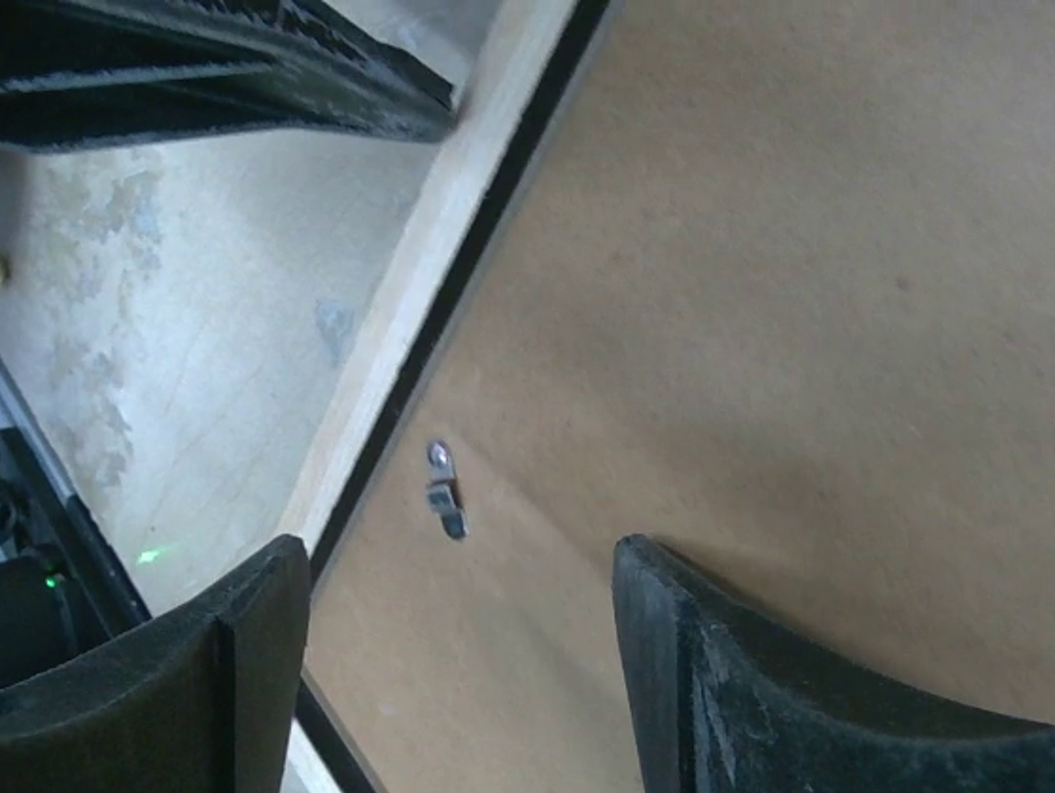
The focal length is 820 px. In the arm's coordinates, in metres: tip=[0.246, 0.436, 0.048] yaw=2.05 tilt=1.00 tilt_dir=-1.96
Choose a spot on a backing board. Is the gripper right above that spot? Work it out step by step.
Backing board: at (885, 284)
Where the gripper would land: (551, 525)
Offset right in the picture ≈ 0.059 m
Offset up in the picture ≈ 0.047 m
Picture right, in the arm's axes = (cos(yaw), sin(yaw)) = (cos(2.05), sin(2.05)) = (-0.461, 0.887)
Picture up, in the arm's axes = (-sin(yaw), cos(yaw)) = (-0.887, -0.461)
Move = offset right × picture right + offset up × picture up = 0.059 × (-0.461, 0.887) + 0.047 × (-0.887, -0.461) = (-0.069, 0.031) m
Goal = tip + move = (0.246, 0.436) + (-0.069, 0.031) = (0.177, 0.467) m
Distance to move = √((-0.069)² + 0.031²) = 0.076 m
Lined up (within 0.02 m)? 0.076 ≥ 0.02, so no
